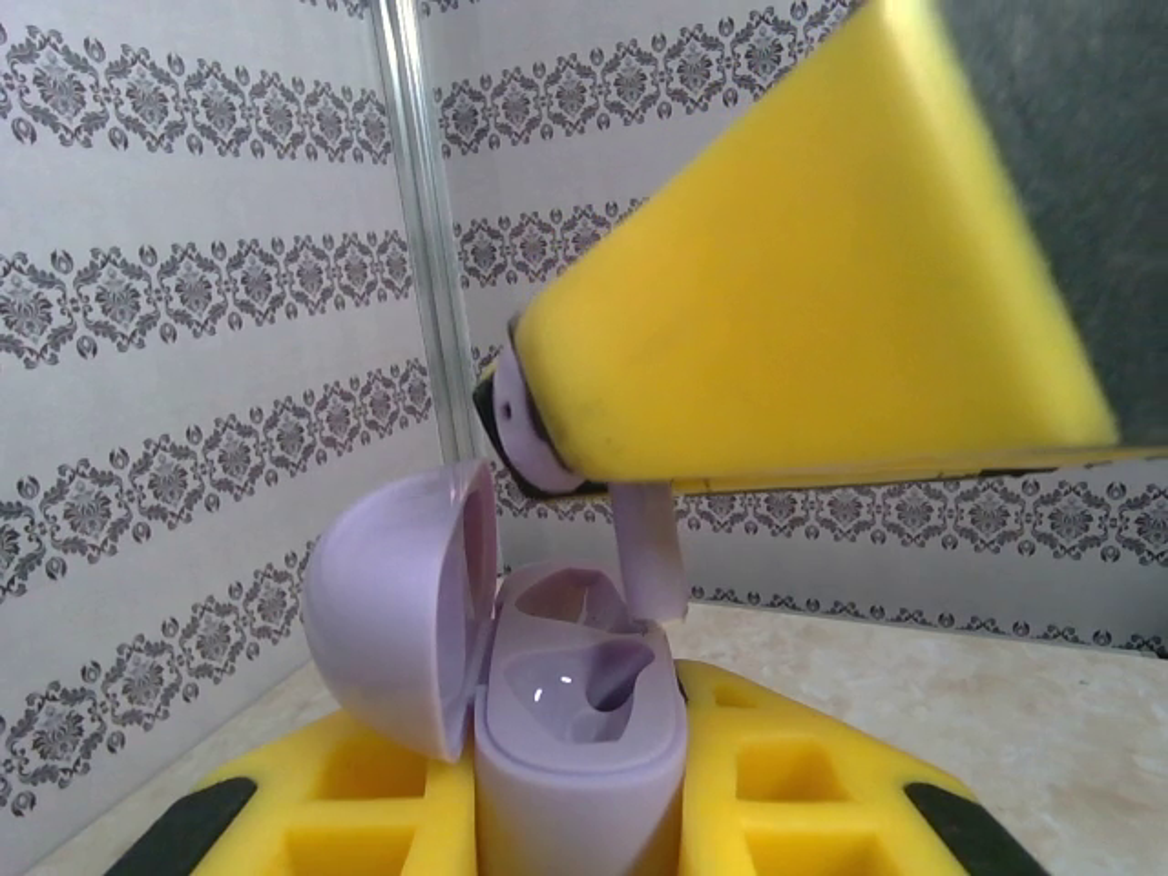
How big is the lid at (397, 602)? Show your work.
Real size ≈ 2.7 cm
Opposite edges: (384, 735), (410, 477)
Size in pixels = √((410 − 384)² + (735 − 477)²) = 259 px
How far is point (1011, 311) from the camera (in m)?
0.046
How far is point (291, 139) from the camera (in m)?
0.625
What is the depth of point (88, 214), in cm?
47.6
